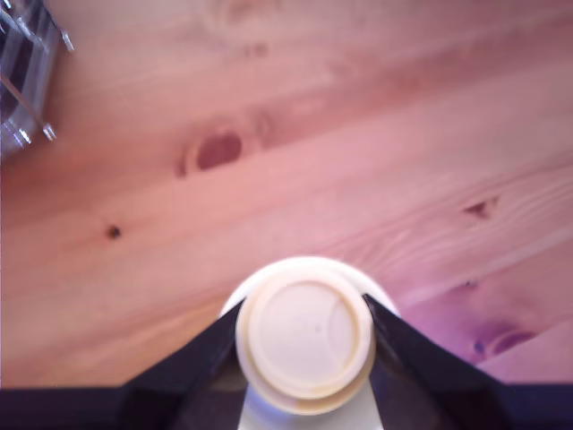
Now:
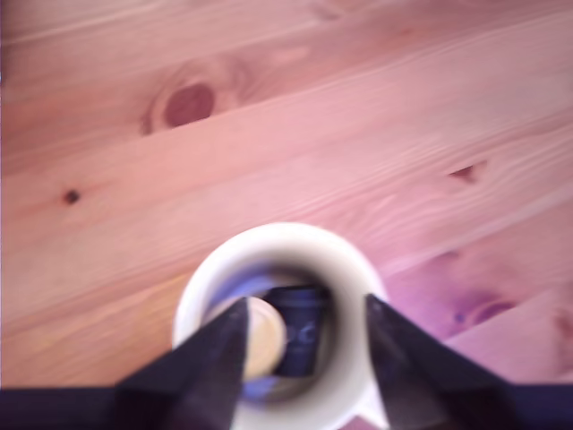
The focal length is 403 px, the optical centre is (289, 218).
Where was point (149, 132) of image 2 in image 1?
[183, 174]
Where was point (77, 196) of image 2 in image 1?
[119, 232]
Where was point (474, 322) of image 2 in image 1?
[495, 351]
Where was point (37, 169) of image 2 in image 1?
[83, 208]
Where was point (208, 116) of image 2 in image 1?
[236, 159]
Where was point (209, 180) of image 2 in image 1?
[236, 216]
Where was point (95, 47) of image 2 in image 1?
[137, 102]
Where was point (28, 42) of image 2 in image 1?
[78, 98]
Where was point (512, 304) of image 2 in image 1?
[532, 334]
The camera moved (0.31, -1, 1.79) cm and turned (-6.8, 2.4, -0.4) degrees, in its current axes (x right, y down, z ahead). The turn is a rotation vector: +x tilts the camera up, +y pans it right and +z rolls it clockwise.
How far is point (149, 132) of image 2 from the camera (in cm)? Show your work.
In image 1: (183, 174)
Lens distortion: small
Corrected for the turn = (183, 174) rotated by (6.8, -2.4, 0.4) degrees = (163, 123)
Disparity in x = 163 - 149 = 14 px
Pixels from centre = 163 - 289 = -126 px
Depth = (focal length × move right - pixels from centre × move ahead) / disparity = (403 × 0.31 - (-126) × 1.79) / 14 = (124.93 - (-225.54)) / 14 = 350.47 / 14 = 25.0 cm
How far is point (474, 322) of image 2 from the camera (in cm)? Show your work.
In image 1: (495, 351)
Lens distortion: small
Corrected for the turn = (495, 351) rotated by (6.8, -2.4, 0.4) degrees = (467, 299)
Disparity in y = 299 - 322 = -23 px
Pixels from centre = 299 - 218 = 81 px
Depth = (focal length × move down - pixels from centre × move ahead) / disparity = (403 × (-1) - 81 × 1.79) / (-23) = (-403 - 144.99) / (-23) = -547.99 / (-23) = 23.8 cm
